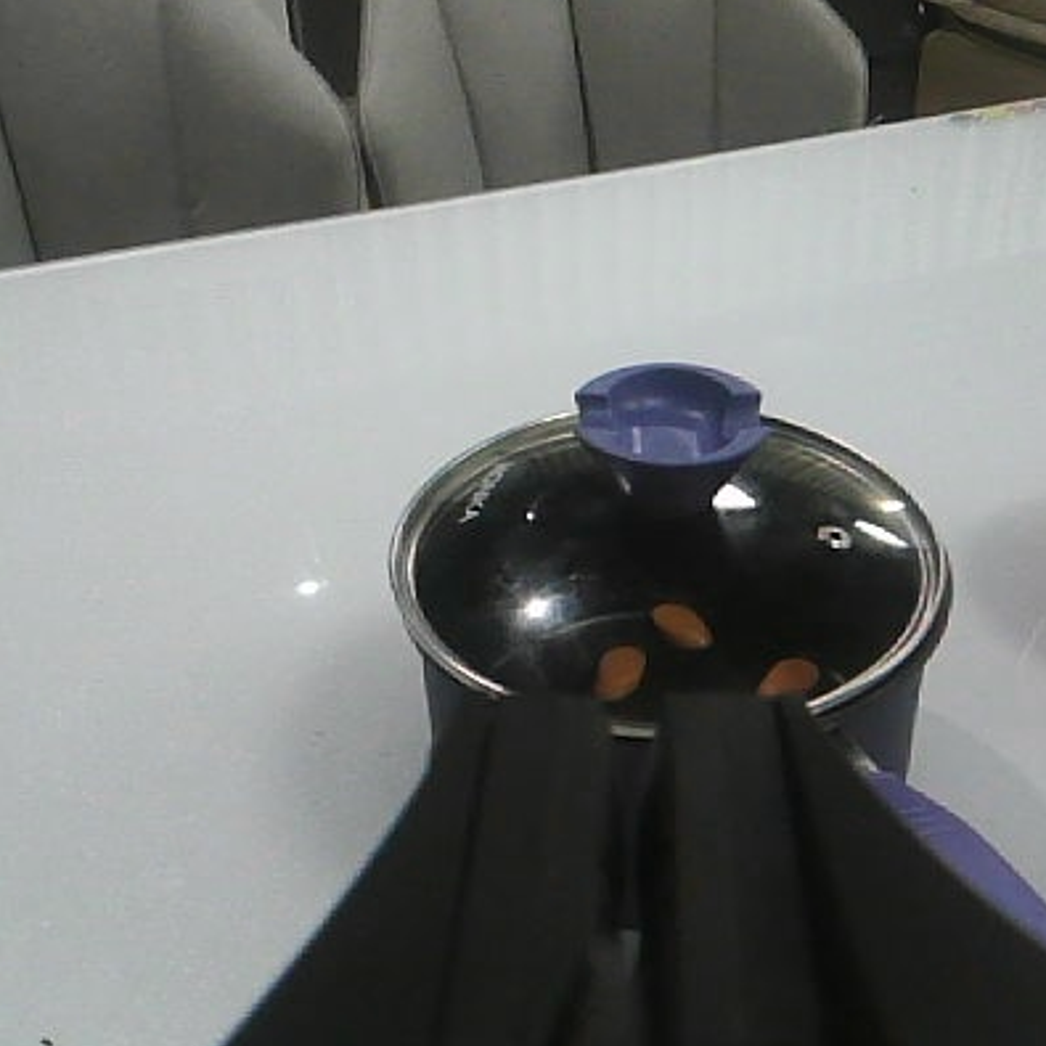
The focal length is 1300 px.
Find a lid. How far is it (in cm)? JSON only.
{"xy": [560, 578], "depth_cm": 39.4}
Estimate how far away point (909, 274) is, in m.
0.81
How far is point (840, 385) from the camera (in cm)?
68.8
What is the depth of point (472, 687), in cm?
35.8
